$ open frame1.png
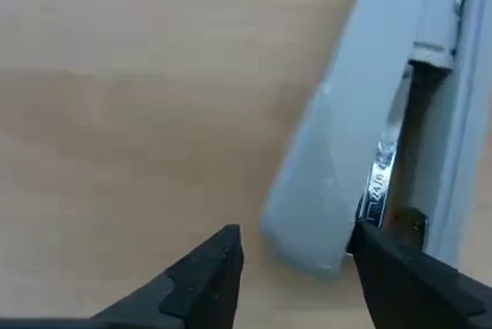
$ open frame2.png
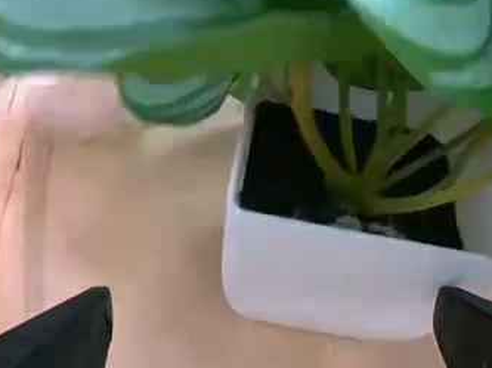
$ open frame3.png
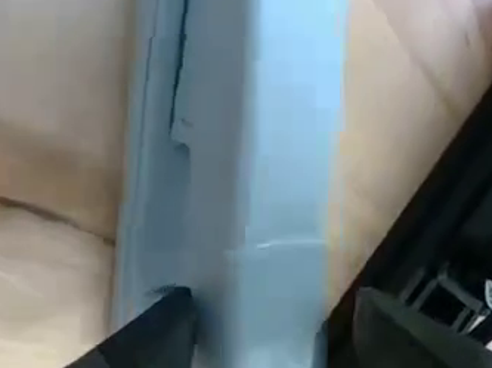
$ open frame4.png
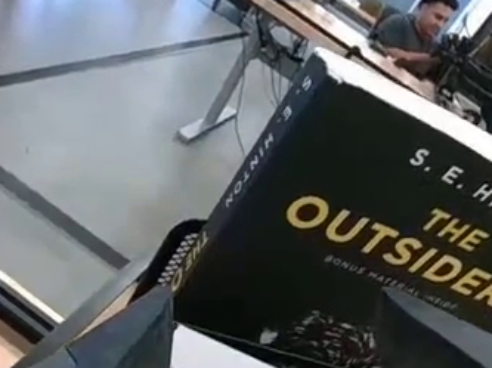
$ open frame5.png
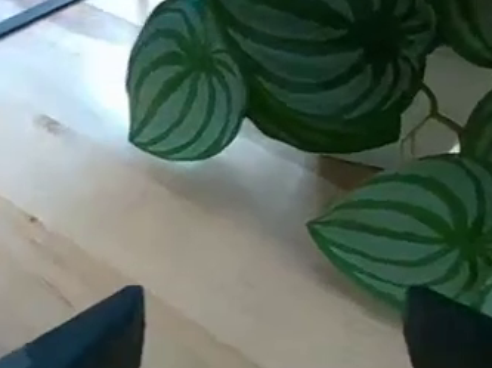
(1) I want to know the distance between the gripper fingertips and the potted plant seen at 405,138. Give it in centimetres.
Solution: 7.5 centimetres
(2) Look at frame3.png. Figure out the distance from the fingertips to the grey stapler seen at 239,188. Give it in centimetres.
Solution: 3.4 centimetres
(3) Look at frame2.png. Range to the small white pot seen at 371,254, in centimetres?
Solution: 11.9 centimetres
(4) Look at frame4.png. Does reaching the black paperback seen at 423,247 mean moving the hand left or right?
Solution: right
